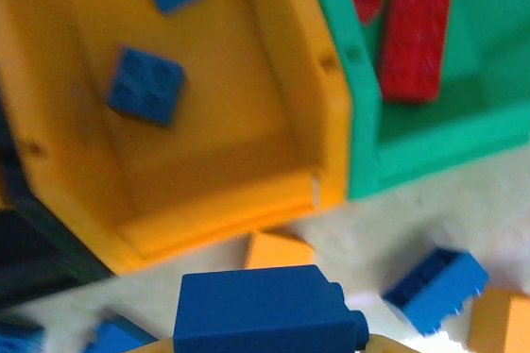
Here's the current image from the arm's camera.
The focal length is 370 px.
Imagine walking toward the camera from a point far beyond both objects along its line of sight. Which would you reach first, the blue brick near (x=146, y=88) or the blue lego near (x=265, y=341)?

the blue brick

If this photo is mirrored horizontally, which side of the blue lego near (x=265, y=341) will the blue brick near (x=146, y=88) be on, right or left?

right

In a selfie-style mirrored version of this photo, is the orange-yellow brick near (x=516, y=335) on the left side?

yes

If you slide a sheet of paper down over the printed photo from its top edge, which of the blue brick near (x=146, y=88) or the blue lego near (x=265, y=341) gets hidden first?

the blue brick

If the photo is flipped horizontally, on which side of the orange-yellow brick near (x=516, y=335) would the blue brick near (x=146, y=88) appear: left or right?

right

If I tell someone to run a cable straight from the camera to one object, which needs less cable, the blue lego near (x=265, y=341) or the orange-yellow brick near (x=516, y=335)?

the blue lego

